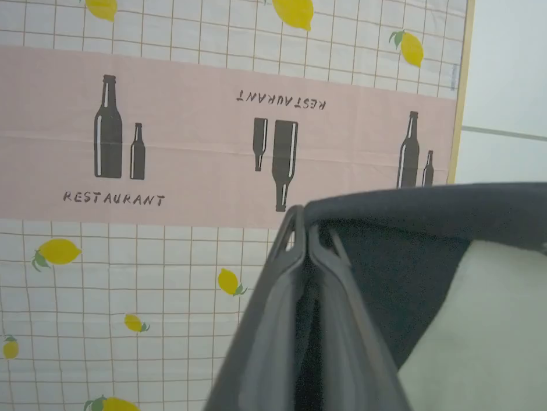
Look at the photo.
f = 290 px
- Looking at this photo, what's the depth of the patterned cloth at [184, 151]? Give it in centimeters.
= 54.3
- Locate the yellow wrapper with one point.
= Not visible
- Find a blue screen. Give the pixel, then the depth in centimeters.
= Can't see any blue screen
